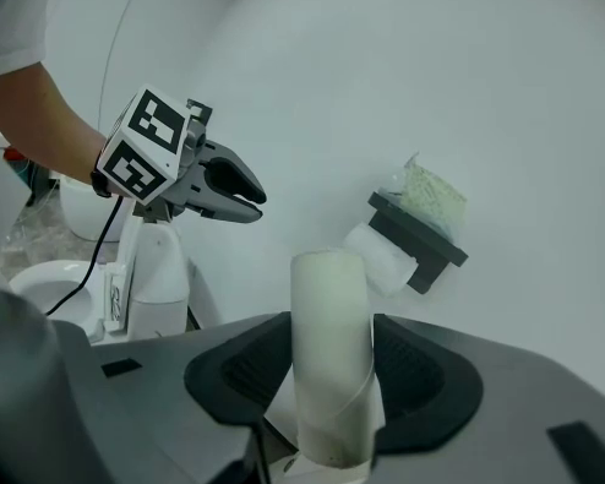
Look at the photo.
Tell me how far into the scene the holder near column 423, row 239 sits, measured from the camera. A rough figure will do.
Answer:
23 cm
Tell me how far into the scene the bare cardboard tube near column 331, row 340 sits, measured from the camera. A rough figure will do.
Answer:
9 cm
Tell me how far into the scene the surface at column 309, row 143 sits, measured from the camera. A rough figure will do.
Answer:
43 cm
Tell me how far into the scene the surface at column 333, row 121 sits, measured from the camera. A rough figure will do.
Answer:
38 cm
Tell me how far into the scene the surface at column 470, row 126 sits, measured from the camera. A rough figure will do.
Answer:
20 cm
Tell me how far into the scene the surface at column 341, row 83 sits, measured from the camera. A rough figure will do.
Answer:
35 cm
